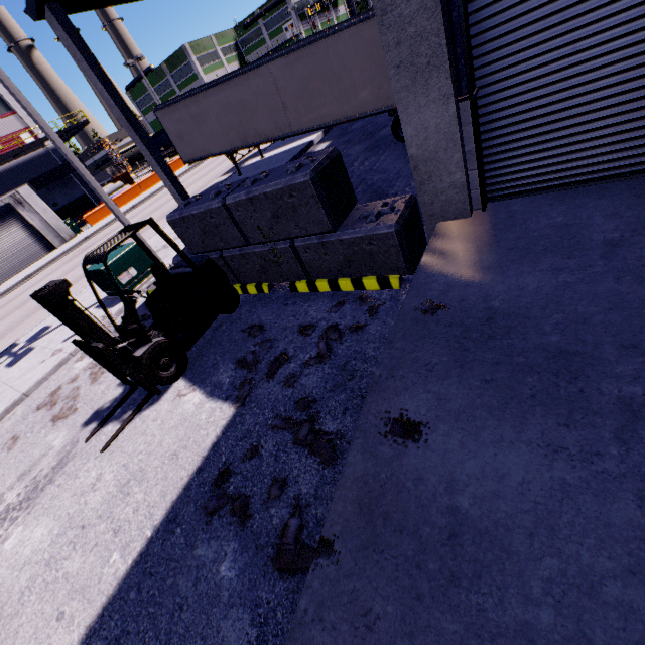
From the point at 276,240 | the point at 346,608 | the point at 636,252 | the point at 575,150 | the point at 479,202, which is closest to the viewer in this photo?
the point at 346,608

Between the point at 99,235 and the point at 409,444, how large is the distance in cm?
3004

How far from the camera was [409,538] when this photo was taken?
2422mm

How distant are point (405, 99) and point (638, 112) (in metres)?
2.55

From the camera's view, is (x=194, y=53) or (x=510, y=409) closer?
(x=510, y=409)

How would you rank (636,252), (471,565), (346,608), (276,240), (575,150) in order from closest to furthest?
(471,565) < (346,608) < (636,252) < (575,150) < (276,240)

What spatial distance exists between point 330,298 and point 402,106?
2.88 meters

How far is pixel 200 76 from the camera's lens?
66.3 m

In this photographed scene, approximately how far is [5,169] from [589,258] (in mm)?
45585

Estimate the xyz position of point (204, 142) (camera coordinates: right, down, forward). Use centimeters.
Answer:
(-602, -915, 1641)

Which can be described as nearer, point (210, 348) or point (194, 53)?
point (210, 348)

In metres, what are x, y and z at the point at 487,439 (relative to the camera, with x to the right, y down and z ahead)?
(1.32, 0.94, 2.58)

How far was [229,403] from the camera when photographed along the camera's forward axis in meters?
4.59

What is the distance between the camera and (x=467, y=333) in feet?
10.8

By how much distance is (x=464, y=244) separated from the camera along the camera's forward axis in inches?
174

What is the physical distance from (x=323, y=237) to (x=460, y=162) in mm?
2220

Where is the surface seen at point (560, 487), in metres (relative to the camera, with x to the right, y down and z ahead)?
(1.63, 1.12, 2.20)

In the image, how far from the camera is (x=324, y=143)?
16.9m

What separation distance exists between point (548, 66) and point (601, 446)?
403 centimetres

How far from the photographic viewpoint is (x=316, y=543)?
280 centimetres

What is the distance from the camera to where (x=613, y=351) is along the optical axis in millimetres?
2584

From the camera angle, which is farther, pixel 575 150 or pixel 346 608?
pixel 575 150

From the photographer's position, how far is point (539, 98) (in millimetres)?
3834
